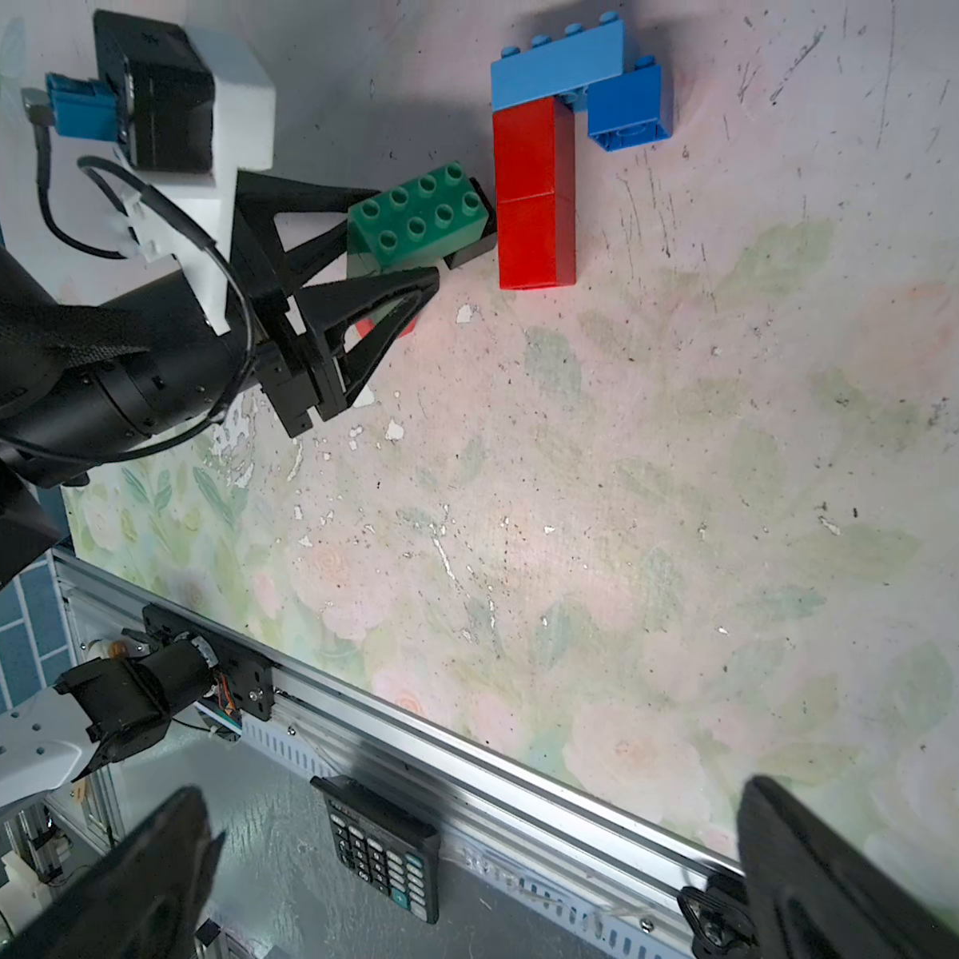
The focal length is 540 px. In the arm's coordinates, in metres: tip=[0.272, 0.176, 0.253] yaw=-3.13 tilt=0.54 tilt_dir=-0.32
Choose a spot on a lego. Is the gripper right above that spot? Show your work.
Lego: at (631, 97)
Where the gripper would land: (681, 475)
Error right in the image ≈ -0.035 m
Error up in the image ≈ 0.163 m
Image right, in the arm's axes = (cos(yaw), sin(yaw)) = (cos(-3.13), sin(-3.13)) = (-1.000, -0.012)
Image up, in the arm's axes = (-sin(yaw), cos(yaw)) = (0.012, -1.000)
Move = error right × image right + error up × image up = -0.035 × (-1.000, -0.012) + 0.163 × (0.012, -1.000) = (0.037, -0.163) m
Target = tip + move = (0.272, 0.176) + (0.037, -0.163) = (0.309, 0.013) m
Length of the move = √(0.037² + (-0.163)²) = 0.167 m
Lined up (within 0.02 m)? 0.167 ≥ 0.02, so no
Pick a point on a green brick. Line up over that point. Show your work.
Green brick: at (423, 217)
Where the gripper would land: (681, 475)
Error right in the image ≈ -0.127 m
Error up in the image ≈ 0.121 m
Image right, in the arm's axes = (cos(yaw), sin(yaw)) = (cos(-3.13), sin(-3.13)) = (-1.000, -0.012)
Image up, in the arm's axes = (-sin(yaw), cos(yaw)) = (0.012, -1.000)
Move = error right × image right + error up × image up = -0.127 × (-1.000, -0.012) + 0.121 × (0.012, -1.000) = (0.128, -0.119) m
Target = tip + move = (0.272, 0.176) + (0.128, -0.119) = (0.400, 0.057) m
Length of the move = √(0.128² + (-0.119)²) = 0.175 m
Lined up before the move (within 0.02 m)? 0.175 ≥ 0.02, so no
